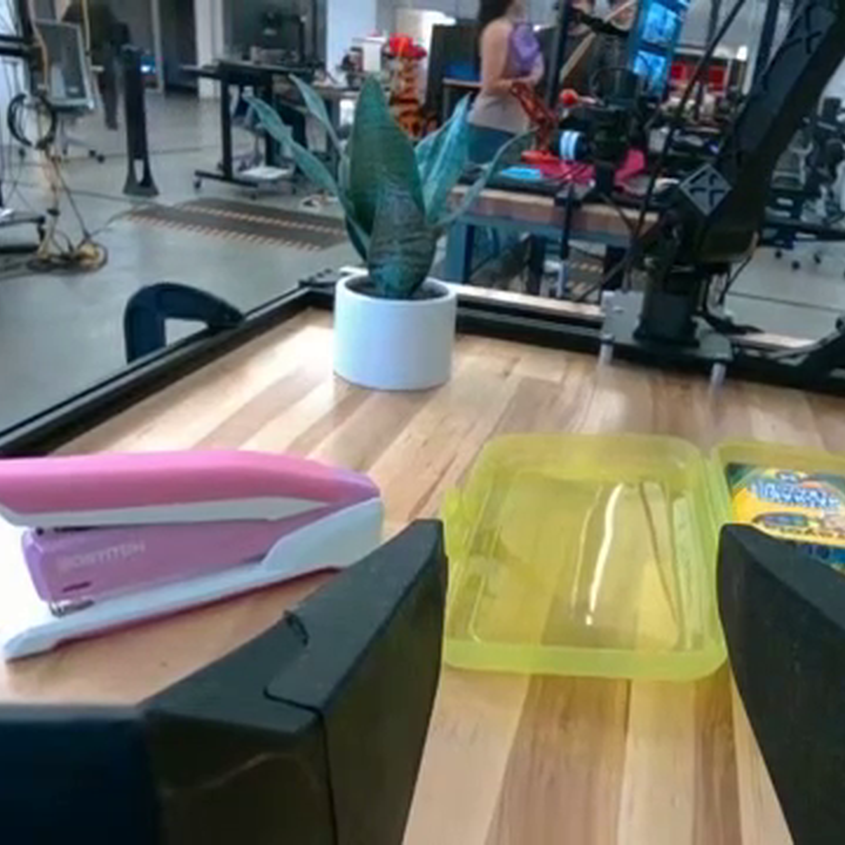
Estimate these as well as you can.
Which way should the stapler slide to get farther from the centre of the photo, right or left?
left
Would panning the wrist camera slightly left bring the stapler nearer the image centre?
yes
